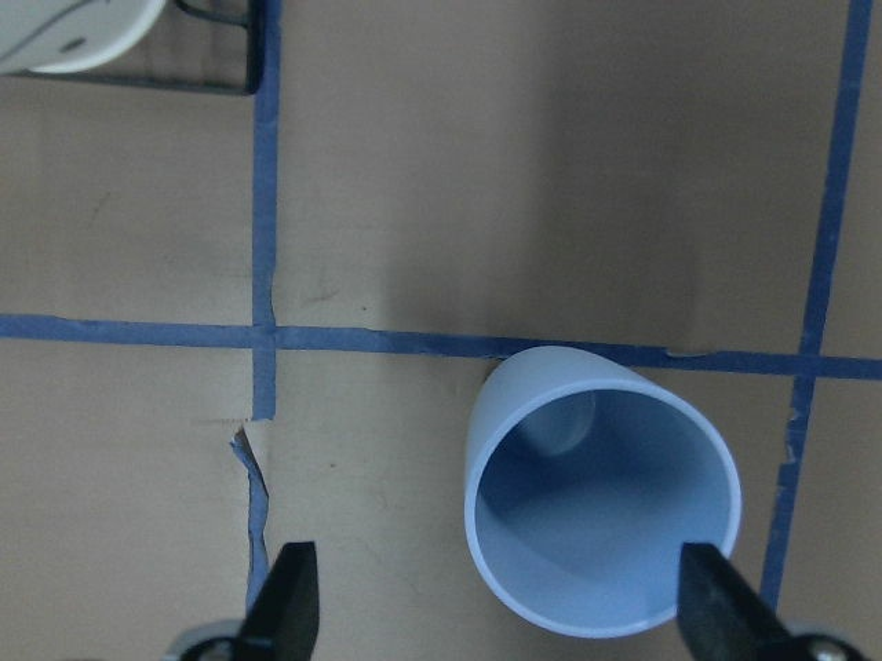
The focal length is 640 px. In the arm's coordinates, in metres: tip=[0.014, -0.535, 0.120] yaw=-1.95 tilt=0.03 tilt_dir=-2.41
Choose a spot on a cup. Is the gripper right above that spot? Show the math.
Cup: at (596, 471)
Where the gripper would land: (485, 521)
Error right in the image ≈ 0.053 m
Error up in the image ≈ -0.016 m, ignoring height (the point only appears above the landing spot because of the viewpoint)
Image right, in the arm's axes = (cos(yaw), sin(yaw)) = (cos(-1.95), sin(-1.95)) = (-0.370, -0.929)
Image up, in the arm's axes = (-sin(yaw), cos(yaw)) = (0.929, -0.370)
Move = error right · image right + error up · image up = 0.053 · (-0.370, -0.929) + (-0.016) · (0.929, -0.370) = (-0.034, -0.043) m
Target = tip + move = (0.014, -0.535) + (-0.034, -0.043) = (-0.020, -0.578) m
Length of the move = √((-0.034)² + (-0.043)²) = 0.055 m
Lined up (within 0.02 m)? 0.055 ≥ 0.02, so no
